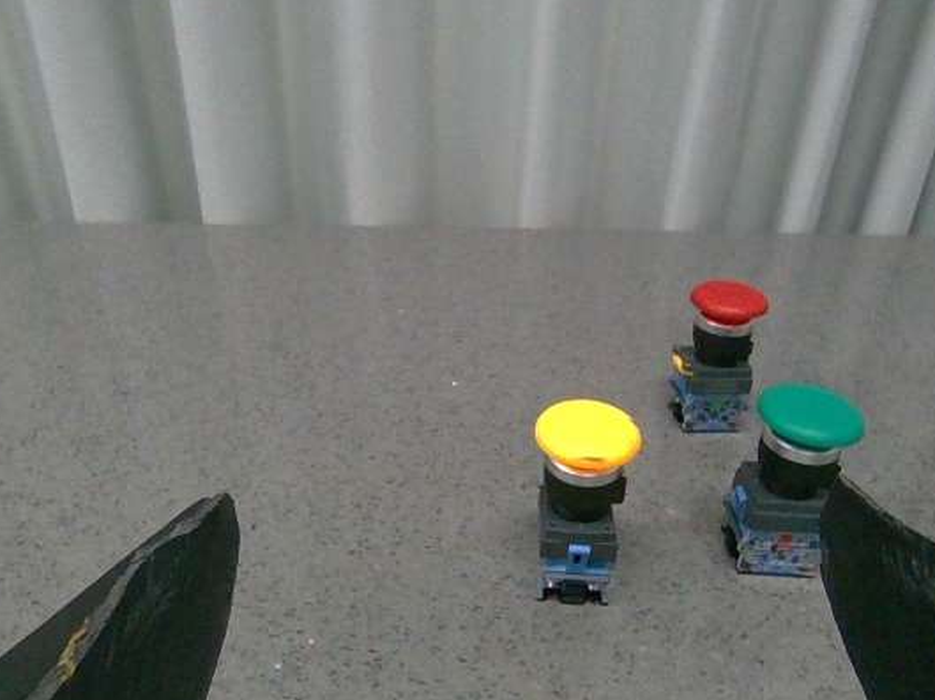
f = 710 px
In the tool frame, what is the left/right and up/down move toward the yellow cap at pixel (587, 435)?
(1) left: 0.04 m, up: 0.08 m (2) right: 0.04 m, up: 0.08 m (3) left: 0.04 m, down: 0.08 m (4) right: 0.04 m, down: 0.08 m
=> (4)
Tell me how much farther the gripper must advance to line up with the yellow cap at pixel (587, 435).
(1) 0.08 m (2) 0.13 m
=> (2)
